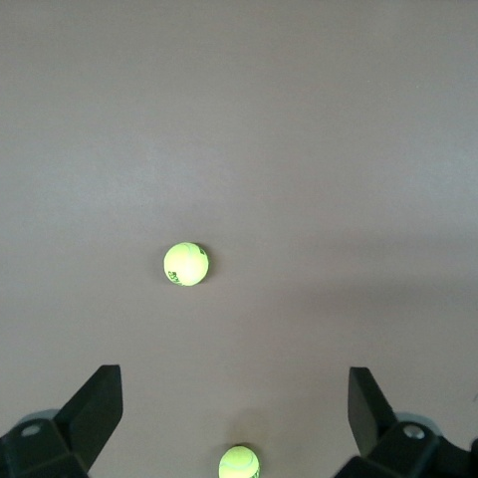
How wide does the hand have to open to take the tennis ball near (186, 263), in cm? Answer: 6.6 centimeters
